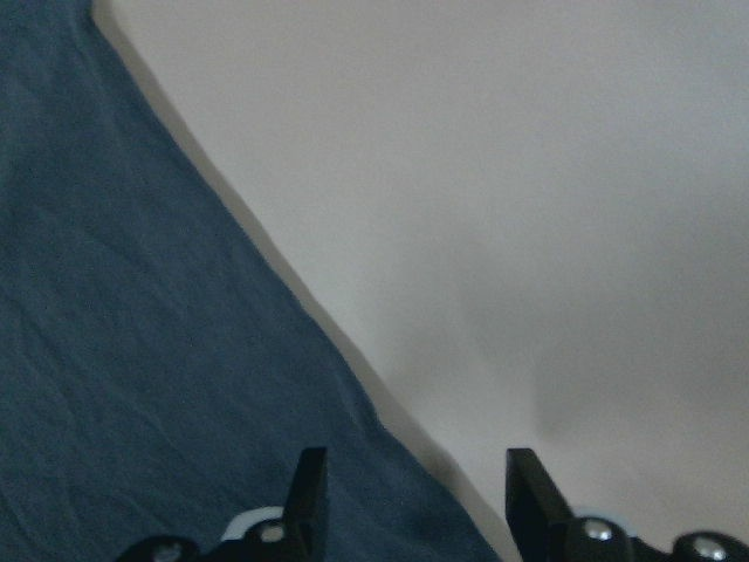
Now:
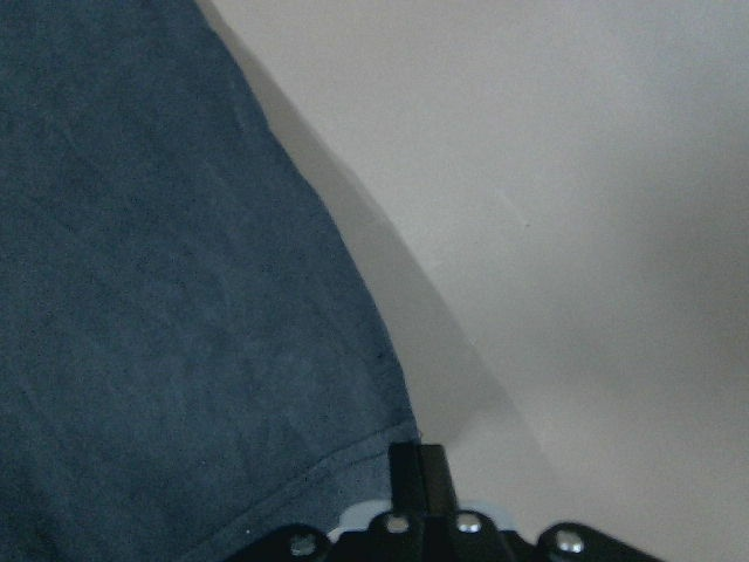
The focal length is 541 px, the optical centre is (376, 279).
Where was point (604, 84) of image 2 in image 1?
out of view
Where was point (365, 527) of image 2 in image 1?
on the gripper
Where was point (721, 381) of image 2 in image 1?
out of view
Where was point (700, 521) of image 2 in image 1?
out of view
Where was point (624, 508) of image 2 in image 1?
out of view
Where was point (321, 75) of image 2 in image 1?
[430, 353]
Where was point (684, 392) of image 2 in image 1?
out of view
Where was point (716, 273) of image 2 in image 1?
out of view
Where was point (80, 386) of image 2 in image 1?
out of view
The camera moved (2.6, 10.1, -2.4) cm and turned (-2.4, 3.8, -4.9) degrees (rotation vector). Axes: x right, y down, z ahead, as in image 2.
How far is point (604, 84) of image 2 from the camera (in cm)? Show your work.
Same point in image 1: out of view, so can't triangulate
Depth ≈ 21.1 cm
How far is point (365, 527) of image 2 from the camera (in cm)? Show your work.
Same point in image 1: it moves with the camera, so can't triangulate
Depth ≈ 11.0 cm
